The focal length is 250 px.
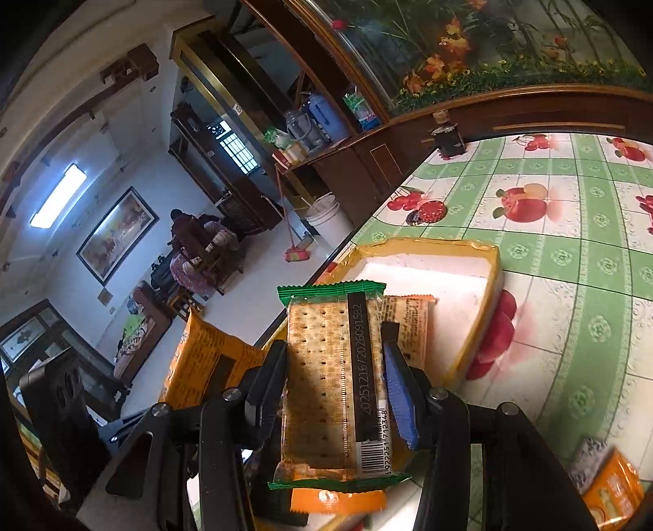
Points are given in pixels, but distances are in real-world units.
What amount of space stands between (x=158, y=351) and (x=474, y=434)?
170.82 inches

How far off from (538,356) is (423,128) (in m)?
1.25

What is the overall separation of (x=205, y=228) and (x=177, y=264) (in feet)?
2.03

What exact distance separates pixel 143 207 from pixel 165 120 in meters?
1.77

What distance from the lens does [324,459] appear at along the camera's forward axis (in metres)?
0.09

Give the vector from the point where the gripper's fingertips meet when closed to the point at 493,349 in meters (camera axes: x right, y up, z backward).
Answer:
(0.121, -0.015, -0.030)

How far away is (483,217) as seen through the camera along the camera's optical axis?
0.850 ft

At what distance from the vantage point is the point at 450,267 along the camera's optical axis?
0.22 m

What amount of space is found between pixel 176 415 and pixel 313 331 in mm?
76

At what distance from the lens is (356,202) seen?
1.64 meters

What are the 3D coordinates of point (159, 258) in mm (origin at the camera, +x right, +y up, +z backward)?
(-3357, 439, -4006)

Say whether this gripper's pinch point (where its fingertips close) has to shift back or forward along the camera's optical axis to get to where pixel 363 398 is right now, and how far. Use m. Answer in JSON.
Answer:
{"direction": "back", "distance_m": 0.031}

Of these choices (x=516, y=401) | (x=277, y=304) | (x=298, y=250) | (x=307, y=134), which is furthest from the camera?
(x=298, y=250)

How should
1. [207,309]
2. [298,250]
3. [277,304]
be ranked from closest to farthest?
[277,304], [298,250], [207,309]

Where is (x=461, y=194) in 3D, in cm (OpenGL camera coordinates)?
(18.7, 12.7, -31.6)

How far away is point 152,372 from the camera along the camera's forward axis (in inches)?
108.89

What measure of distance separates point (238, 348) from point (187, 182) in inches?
203.78

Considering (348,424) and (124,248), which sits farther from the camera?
(124,248)

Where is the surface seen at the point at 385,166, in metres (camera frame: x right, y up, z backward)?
(0.299, 0.660, -1.311)

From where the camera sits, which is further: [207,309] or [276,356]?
[207,309]

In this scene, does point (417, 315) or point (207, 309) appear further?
point (207, 309)

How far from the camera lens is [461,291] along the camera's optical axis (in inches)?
8.29

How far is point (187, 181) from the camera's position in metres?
4.06

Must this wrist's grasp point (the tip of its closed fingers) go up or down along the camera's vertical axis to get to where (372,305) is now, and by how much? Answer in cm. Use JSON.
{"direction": "up", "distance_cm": 2.4}

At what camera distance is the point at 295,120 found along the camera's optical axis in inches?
54.01

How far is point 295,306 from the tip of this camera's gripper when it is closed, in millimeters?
32

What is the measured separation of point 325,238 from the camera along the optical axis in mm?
2033
